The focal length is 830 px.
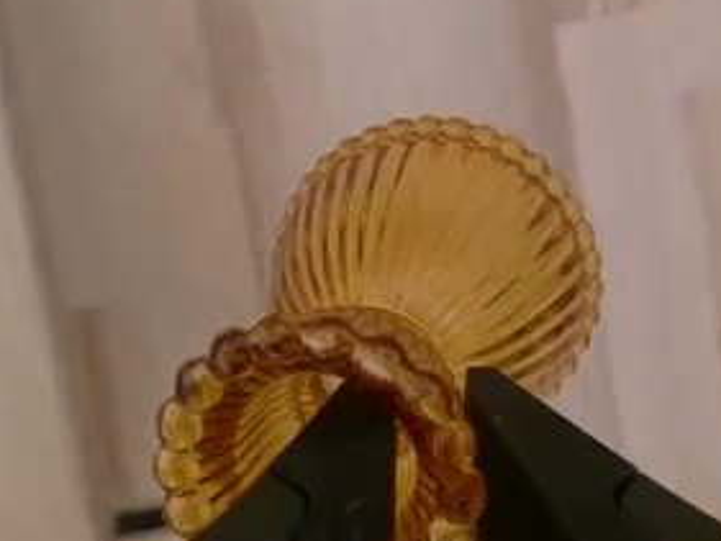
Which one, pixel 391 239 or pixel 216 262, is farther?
pixel 216 262

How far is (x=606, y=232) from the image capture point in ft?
1.121

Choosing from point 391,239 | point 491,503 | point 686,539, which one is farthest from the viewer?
point 391,239

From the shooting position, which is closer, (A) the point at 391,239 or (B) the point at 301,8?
(A) the point at 391,239

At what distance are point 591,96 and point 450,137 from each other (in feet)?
0.659

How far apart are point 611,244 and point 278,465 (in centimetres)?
28.9

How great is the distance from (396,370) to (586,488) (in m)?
0.026

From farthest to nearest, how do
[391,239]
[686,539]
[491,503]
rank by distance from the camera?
[391,239] → [491,503] → [686,539]

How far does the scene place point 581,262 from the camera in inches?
6.24

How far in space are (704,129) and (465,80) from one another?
0.324ft

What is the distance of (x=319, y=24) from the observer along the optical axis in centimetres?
34.3

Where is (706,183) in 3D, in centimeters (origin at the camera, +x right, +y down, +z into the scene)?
(14.1, -3.6, 33.8)

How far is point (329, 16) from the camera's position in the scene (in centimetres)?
34.2

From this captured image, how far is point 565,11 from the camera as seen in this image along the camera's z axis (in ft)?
1.106

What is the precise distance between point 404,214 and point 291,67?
0.715 feet

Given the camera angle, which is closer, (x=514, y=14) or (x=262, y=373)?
(x=262, y=373)

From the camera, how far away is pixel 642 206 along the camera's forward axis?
1.116 feet

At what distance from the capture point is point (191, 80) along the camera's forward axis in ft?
1.138

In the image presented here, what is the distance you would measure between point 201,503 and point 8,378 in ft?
0.431

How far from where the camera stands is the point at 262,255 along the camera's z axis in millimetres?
349

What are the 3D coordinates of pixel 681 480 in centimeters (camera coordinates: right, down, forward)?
(13.4, 8.8, 34.6)

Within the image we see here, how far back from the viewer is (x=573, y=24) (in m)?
0.337

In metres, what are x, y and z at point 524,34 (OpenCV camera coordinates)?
(0.067, -0.096, 0.339)
